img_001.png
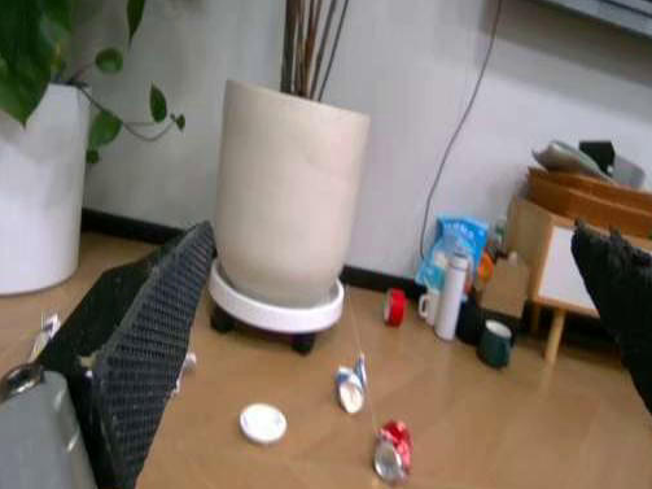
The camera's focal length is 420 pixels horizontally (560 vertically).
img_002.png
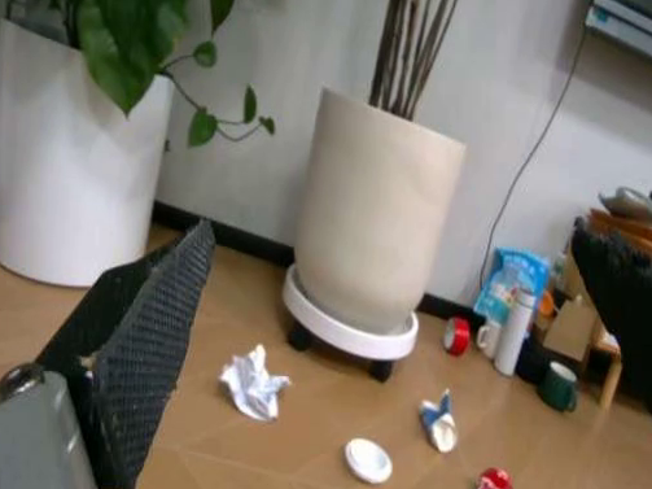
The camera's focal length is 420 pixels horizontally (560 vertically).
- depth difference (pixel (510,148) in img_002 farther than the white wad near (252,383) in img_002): 2 ft.
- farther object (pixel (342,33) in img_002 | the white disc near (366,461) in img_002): Pixel (342,33) in img_002.
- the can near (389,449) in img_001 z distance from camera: 3 ft.
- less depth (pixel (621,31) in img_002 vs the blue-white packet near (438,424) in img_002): The blue-white packet near (438,424) in img_002.
